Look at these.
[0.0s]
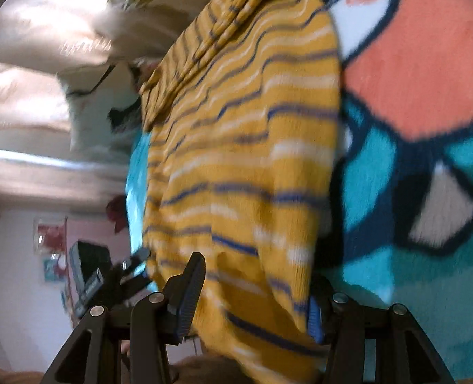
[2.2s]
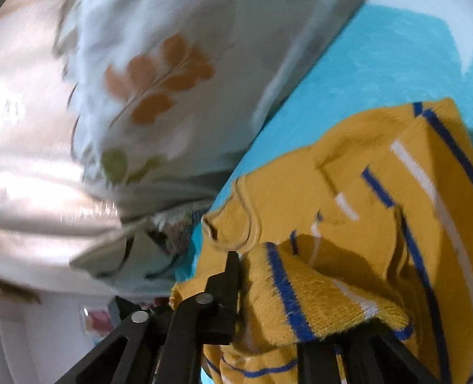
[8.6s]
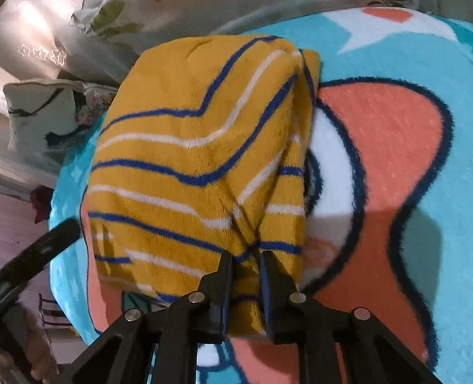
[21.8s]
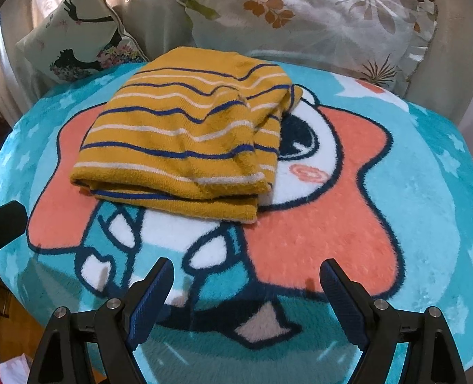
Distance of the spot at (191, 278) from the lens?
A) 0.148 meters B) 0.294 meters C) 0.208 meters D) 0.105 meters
A
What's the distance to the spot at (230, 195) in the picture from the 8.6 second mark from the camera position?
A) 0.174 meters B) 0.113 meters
B
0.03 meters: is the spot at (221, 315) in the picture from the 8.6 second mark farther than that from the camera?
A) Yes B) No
A
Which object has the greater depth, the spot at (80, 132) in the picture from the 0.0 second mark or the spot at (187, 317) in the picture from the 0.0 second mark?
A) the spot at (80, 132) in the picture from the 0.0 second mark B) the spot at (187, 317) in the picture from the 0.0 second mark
A
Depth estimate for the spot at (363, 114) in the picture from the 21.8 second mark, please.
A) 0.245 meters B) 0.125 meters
A
